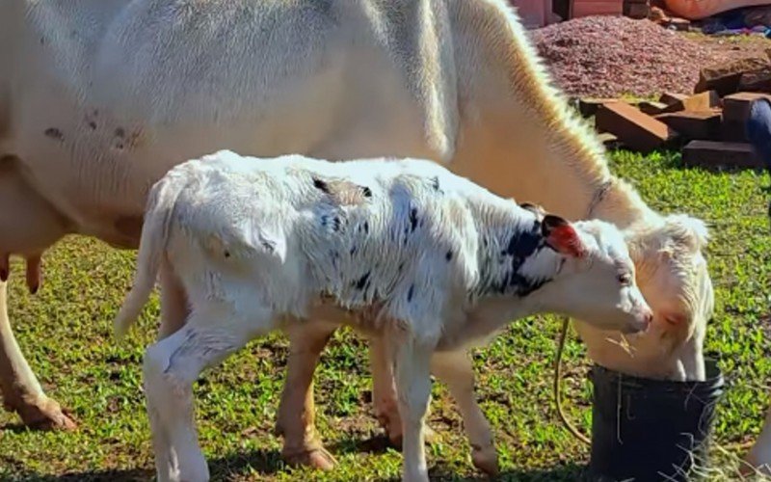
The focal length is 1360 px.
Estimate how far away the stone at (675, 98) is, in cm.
1218.0
